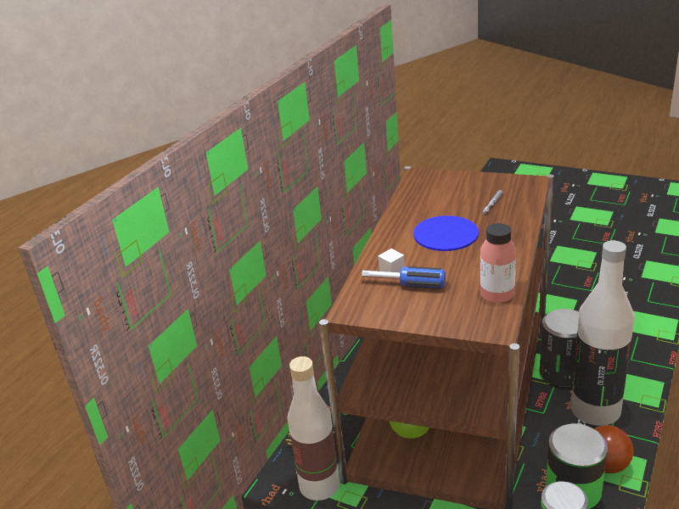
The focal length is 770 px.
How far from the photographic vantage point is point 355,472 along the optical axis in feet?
3.695

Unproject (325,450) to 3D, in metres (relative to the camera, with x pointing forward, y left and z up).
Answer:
(1.065, 0.019, -0.272)

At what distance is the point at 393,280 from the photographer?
40.99 inches

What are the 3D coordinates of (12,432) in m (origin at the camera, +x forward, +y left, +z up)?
(2.188, 0.930, -0.506)

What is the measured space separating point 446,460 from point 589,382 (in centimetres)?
24.2

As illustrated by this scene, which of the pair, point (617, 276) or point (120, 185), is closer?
point (617, 276)

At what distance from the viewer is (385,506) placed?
109.0 cm

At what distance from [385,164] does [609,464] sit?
1157 mm

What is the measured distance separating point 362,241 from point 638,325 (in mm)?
814

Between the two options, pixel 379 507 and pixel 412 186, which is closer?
pixel 379 507

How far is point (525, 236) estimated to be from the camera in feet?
3.624

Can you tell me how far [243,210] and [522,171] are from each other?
2.561ft

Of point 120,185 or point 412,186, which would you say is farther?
point 412,186

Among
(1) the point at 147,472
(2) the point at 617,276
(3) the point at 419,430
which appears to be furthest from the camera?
(1) the point at 147,472

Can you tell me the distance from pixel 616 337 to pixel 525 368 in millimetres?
221

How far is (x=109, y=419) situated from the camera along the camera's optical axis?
4.065 ft

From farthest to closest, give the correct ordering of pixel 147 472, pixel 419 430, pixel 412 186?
pixel 147 472, pixel 412 186, pixel 419 430

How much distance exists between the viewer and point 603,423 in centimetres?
117.8

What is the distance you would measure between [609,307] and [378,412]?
356 mm

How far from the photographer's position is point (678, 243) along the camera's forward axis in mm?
1582

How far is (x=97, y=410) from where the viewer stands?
121.0cm

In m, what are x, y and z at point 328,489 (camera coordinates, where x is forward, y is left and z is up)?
(1.104, 0.015, -0.338)

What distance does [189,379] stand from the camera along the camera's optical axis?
1.421 m
